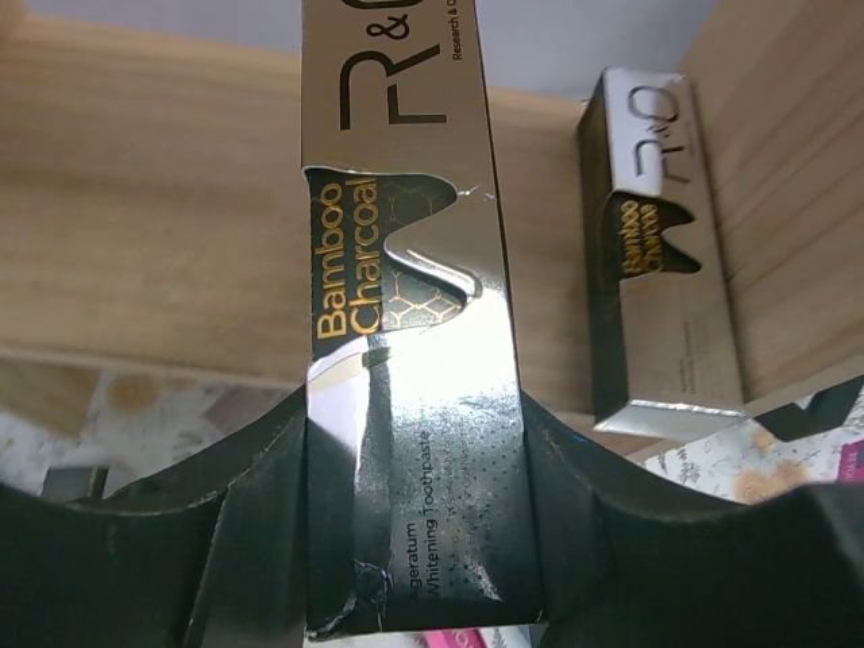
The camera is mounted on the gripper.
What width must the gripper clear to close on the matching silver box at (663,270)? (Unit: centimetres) 5.9 cm.
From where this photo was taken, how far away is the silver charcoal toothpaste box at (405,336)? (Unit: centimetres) 11.7 cm.
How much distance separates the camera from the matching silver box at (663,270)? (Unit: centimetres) 22.4 cm.
